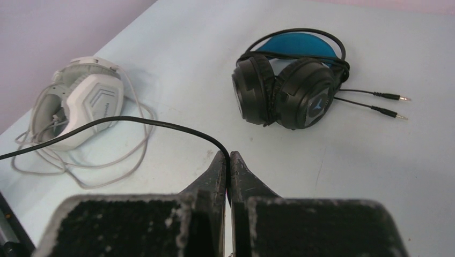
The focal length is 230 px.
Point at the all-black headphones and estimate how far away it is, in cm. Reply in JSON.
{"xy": [288, 98], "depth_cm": 29.2}
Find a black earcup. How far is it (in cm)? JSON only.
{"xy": [302, 93], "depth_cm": 28.6}
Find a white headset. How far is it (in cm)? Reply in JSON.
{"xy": [81, 99], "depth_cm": 39.1}
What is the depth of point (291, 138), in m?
0.353
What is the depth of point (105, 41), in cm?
72.5
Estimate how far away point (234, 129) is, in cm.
38.8
